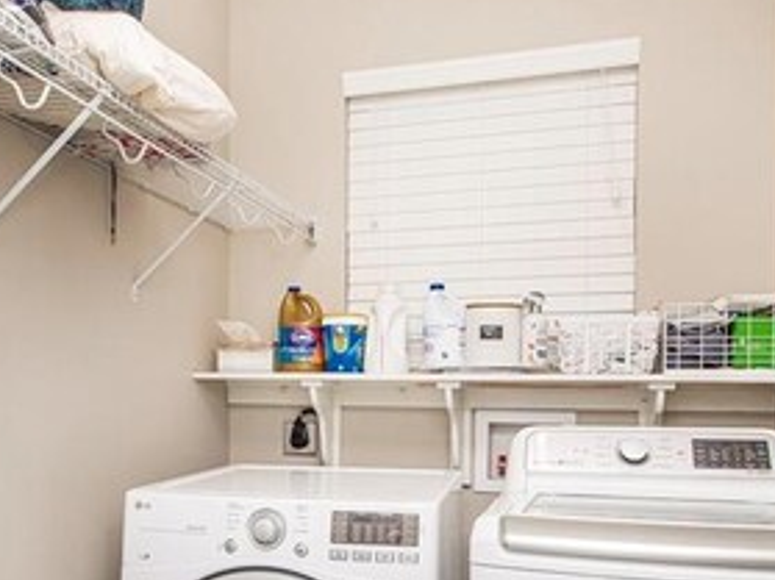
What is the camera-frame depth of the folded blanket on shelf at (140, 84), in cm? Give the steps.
Opposite edges: (46, 6), (221, 141)
Actual size parallel to the image plane ~ 38.7 cm
Size in pixels = sqrt((221 - 46)**2 + (141 - 6)**2) = 221 px
Focal length ~ 760 px
Depth = focal length * actual size / size in pixels = 760 * 38.7 / 221 = 133.1 cm
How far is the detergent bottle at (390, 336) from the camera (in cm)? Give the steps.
Opposite edges: (388, 285), (388, 375)
Actual size parallel to the image plane ~ 26.1 cm
Size in pixels = 375 - 285 = 90 px
Depth = focal length * actual size / size in pixels = 760 * 26.1 / 90 = 220.4 cm
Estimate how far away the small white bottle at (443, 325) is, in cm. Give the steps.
Opposite edges: (443, 281), (443, 370)
Actual size parallel to the image plane ~ 24.4 cm
Size in pixels = 370 - 281 = 89 px
Depth = focal length * actual size / size in pixels = 760 * 24.4 / 89 = 208.4 cm
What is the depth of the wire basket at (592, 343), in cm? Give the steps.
Opposite edges: (523, 343), (660, 343)
Actual size parallel to the image plane ~ 35.6 cm
Size in pixels = 660 - 523 = 137 px
Depth = focal length * actual size / size in pixels = 760 * 35.6 / 137 = 197.5 cm
